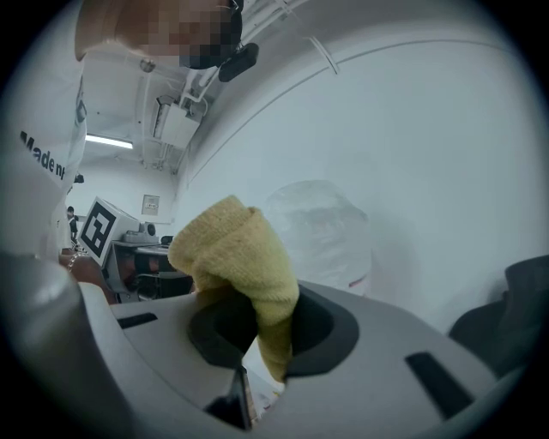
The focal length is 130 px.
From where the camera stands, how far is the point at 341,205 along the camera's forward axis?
234 mm

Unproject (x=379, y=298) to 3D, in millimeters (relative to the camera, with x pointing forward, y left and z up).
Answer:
(299, -313, -248)

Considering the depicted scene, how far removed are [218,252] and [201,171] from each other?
1.89 m

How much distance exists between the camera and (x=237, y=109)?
40.91 inches

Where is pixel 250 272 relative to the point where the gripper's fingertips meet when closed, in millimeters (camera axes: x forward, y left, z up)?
(-39, 7, 24)

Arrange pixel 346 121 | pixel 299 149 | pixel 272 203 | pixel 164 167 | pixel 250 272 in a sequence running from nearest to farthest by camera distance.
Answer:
pixel 250 272
pixel 272 203
pixel 346 121
pixel 299 149
pixel 164 167

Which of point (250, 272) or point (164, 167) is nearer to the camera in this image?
point (250, 272)

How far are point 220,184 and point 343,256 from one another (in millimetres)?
1131

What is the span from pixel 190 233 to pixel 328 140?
57.4 centimetres

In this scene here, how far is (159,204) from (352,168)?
176.03 inches

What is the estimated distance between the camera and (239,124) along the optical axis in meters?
0.95

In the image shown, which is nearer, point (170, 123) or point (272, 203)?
point (272, 203)

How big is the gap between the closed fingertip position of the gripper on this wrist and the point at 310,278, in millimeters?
143

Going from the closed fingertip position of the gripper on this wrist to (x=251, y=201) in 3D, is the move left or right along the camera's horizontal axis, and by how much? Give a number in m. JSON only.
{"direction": "left", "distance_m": 0.142}

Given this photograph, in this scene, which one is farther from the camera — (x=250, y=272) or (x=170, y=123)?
(x=170, y=123)

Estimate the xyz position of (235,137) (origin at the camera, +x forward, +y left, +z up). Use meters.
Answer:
(0.978, 0.353, 0.682)

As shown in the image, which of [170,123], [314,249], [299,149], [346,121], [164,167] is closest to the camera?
[314,249]

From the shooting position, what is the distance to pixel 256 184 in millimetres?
736

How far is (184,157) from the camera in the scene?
2569mm

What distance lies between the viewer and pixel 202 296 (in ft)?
0.21

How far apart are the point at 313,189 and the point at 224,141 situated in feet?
4.14

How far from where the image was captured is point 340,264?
0.727ft

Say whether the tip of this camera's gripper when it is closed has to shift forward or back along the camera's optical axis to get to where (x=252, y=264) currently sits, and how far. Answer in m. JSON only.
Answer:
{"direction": "back", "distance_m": 0.039}

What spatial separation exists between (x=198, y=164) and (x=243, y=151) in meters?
1.27

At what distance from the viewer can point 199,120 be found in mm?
1451

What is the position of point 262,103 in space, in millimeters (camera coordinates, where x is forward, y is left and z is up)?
(771, 104, 840)

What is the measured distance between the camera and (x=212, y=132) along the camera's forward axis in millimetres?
1435
